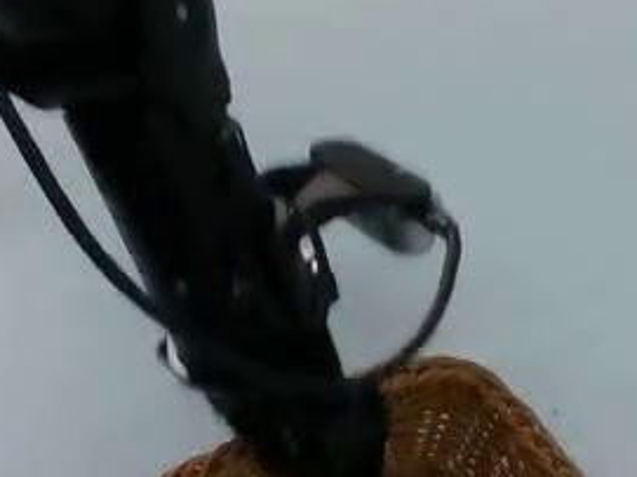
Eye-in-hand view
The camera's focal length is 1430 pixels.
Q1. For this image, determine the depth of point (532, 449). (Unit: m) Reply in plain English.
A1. The depth of point (532, 449) is 0.602 m.

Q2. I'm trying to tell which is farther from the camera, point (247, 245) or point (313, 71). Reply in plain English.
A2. Of point (247, 245) and point (313, 71), the camera is farther from point (313, 71).

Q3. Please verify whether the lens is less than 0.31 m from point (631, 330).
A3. No.

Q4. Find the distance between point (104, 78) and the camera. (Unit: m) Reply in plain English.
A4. Point (104, 78) is at a depth of 0.487 m.

